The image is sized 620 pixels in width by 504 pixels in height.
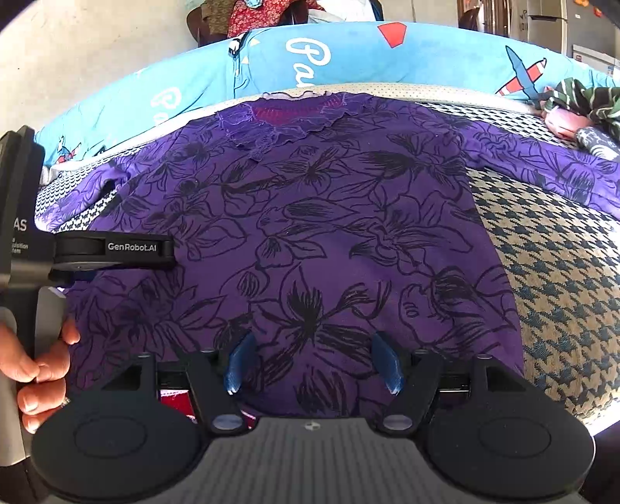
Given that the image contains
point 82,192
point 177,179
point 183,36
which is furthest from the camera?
point 183,36

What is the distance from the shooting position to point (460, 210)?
0.704 feet

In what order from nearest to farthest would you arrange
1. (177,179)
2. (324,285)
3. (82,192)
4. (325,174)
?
(324,285) < (325,174) < (177,179) < (82,192)

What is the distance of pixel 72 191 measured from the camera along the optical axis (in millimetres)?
425

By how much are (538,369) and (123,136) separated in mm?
812

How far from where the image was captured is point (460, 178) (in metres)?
0.241

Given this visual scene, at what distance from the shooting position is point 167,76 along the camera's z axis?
1.581 ft

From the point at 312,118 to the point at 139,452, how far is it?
0.462 metres

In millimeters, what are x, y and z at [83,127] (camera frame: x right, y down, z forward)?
(-615, -382, 525)

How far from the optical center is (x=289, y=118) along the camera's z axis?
0.427m

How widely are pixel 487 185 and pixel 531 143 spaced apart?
11.8 cm

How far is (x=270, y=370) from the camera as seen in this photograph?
162 millimetres

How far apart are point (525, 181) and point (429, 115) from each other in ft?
0.618

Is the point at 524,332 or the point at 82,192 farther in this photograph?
the point at 82,192

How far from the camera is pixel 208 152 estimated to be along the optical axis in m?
0.397

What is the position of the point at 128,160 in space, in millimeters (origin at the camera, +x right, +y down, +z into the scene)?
(-355, -211, 450)

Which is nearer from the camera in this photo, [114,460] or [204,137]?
[114,460]

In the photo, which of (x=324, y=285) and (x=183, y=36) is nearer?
(x=324, y=285)

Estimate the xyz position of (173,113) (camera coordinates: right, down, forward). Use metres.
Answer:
(-0.300, -0.338, 0.513)

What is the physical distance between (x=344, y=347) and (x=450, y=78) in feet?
1.899

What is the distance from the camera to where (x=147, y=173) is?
0.385 m

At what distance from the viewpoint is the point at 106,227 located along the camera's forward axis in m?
0.291

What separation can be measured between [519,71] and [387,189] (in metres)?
0.549
